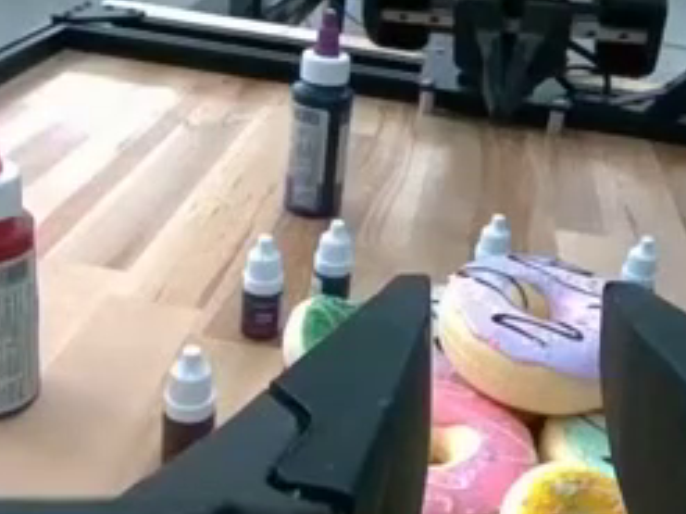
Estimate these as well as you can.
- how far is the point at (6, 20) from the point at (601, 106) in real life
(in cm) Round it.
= 288
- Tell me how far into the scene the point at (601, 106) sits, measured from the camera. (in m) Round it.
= 0.74
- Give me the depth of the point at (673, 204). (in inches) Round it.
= 24
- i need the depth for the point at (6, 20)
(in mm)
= 3180
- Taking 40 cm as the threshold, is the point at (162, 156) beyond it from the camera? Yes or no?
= yes
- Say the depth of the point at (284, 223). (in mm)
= 541
